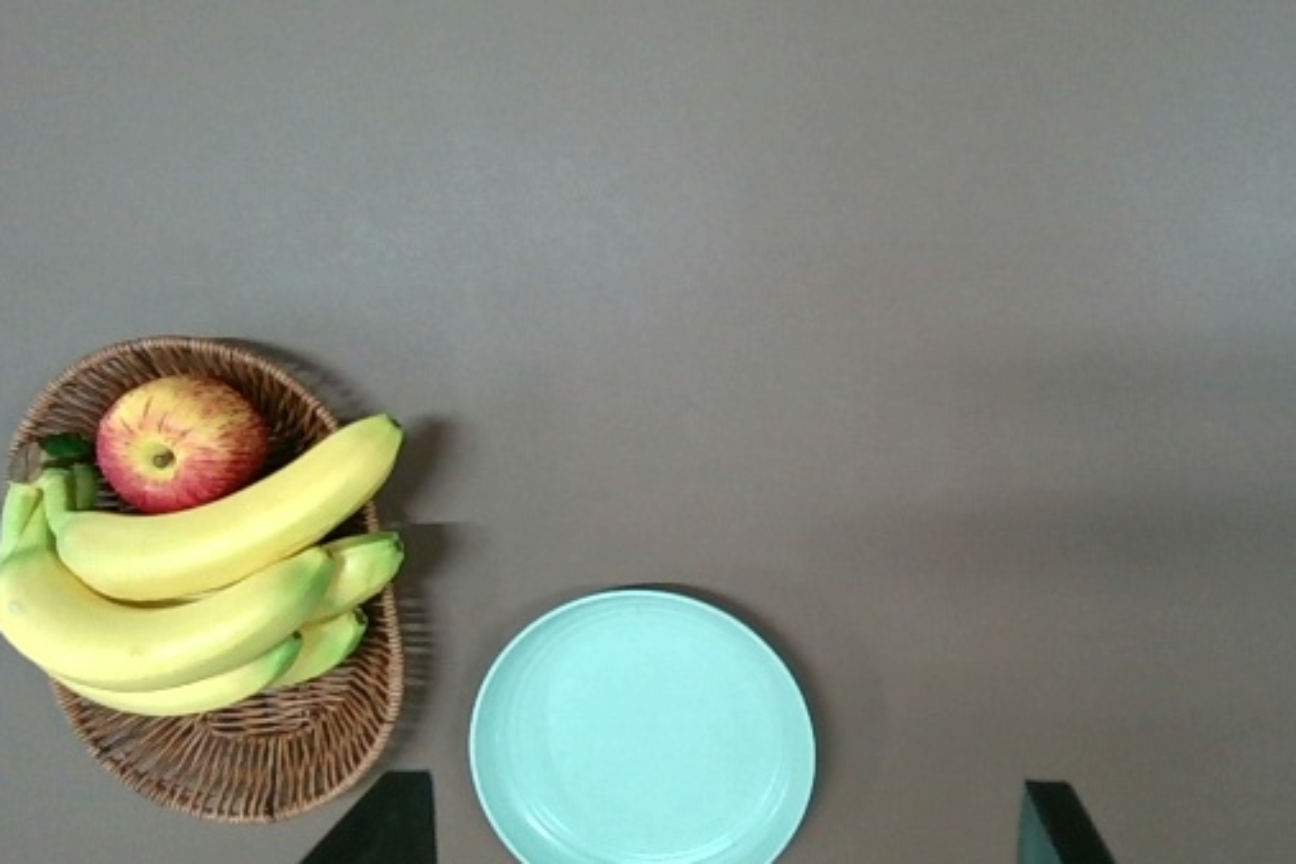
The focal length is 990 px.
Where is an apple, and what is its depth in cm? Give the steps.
Position in the image: (180, 438)
Edges: (155, 379), (204, 502)
Apparent size = √((204 - 155)² + (502 - 379)²) = 132 px
Real size ≈ 6.6 cm
Depth = focal length · real size / apparent size = 990 · 6.6 / 132 = 49.5 cm
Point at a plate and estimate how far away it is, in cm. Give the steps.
Position in the image: (640, 745)
Edges: (490, 674), (796, 827)
Apparent size = √((796 - 490)² + (827 - 674)²) = 342 px
Real size ≈ 19.9 cm
Depth = focal length · real size / apparent size = 990 · 19.9 / 342 = 57.6 cm
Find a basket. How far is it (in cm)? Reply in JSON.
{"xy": [264, 757], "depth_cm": 58.2}
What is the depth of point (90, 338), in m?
0.56
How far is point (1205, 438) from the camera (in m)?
0.56
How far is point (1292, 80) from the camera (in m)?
0.52
